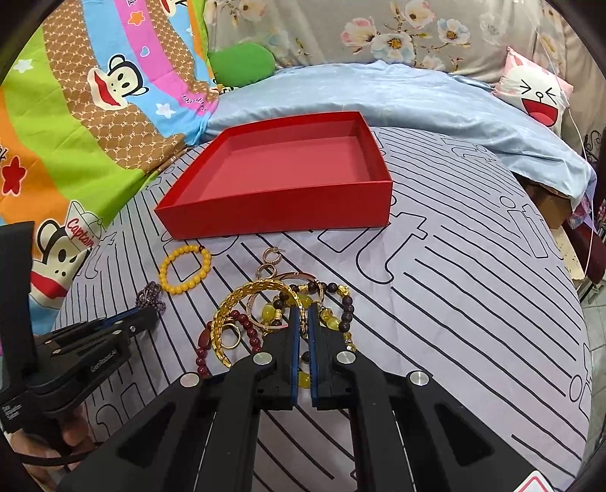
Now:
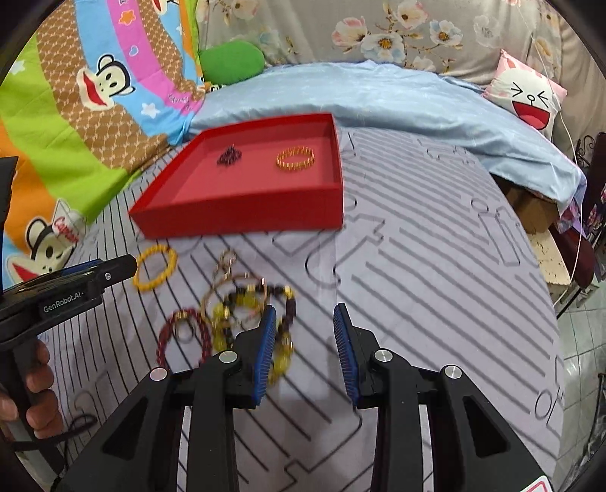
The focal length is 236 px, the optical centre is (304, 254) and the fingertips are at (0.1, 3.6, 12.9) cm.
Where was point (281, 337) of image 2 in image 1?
[342, 337]
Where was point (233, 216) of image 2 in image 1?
[272, 213]
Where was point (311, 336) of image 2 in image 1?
[371, 334]
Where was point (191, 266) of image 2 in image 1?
[229, 266]
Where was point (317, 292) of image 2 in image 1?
[372, 289]
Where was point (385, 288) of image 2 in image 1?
[436, 282]
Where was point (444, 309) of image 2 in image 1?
[489, 300]
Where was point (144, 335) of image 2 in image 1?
[178, 340]
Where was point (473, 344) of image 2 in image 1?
[517, 333]
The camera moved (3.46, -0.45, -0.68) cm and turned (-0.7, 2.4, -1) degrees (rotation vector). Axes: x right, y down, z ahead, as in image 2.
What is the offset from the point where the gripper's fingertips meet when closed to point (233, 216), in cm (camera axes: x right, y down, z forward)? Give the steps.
Match in image 1: (272, 213)
Lens distortion: too large to triangulate
Depth by eye ≈ 21.4 cm
Right of the camera ≈ -6.7 cm
Down from the camera ≈ -3.7 cm
Offset = (right, down, depth) − fingertips = (-6.7, -3.7, 21.4) − (0.1, 3.6, 12.9) = (-6.8, -7.3, 8.5) cm
Between the fingers? no
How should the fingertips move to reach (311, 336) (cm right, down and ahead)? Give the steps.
Match in image 1: (371, 334)
Lens distortion: too large to triangulate
Depth by eye ≈ 16.4 cm
Right of the camera ≈ 0.5 cm
Down from the camera ≈ 6.0 cm
Offset = (right, down, depth) − fingertips = (0.5, 6.0, 16.4) − (0.1, 3.6, 12.9) = (0.4, 2.4, 3.5) cm
Between the fingers? no
